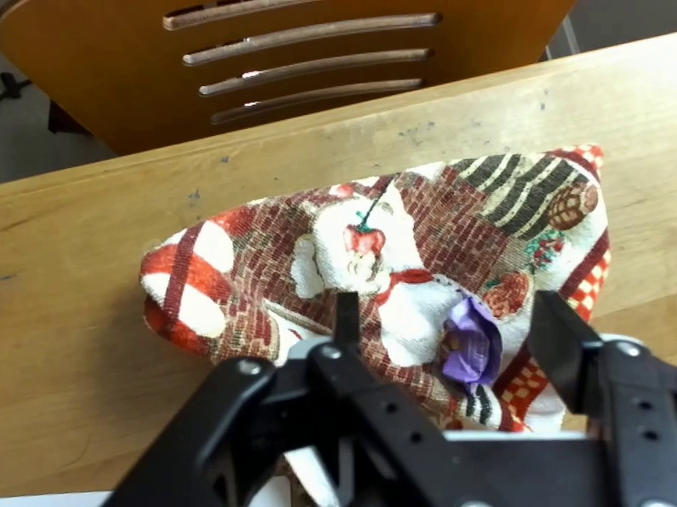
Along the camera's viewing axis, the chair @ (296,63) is 43.8 centimetres out.
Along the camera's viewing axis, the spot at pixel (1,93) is 109.3 centimetres out.
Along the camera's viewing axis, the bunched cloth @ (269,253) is 32.1 centimetres out.
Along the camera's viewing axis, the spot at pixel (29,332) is 33.3 centimetres out.
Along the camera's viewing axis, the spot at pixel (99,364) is 33.4 centimetres out.
